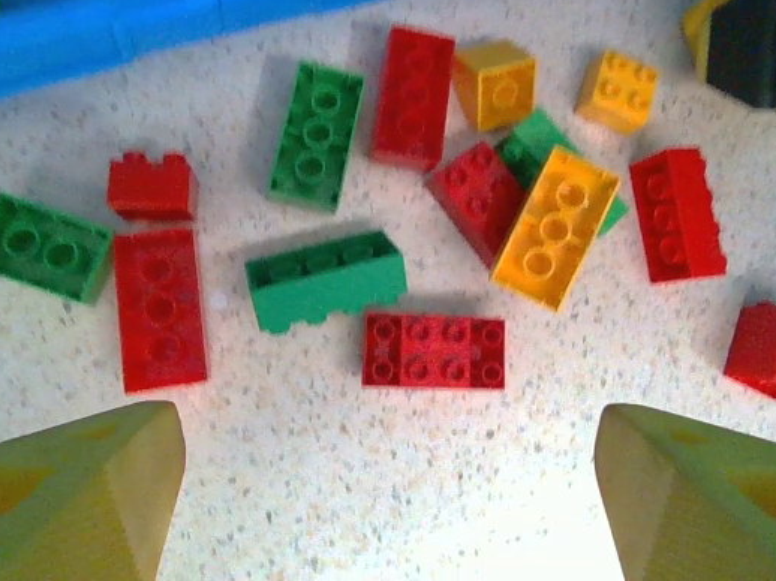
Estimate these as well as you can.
**If a tool must reach the green lego at (27,243) from the side facing the green brick at (327,95), is that right or left, from the camera's view?**
right

**To slide the green brick at (327,95) away from the yellow brick at (553,232), which way do I push it, left or right, from the camera's view?**
left

**Interpolating halfway from the green lego at (27,243) toward the yellow brick at (553,232), is the new point to the right or left of where you started?**
right

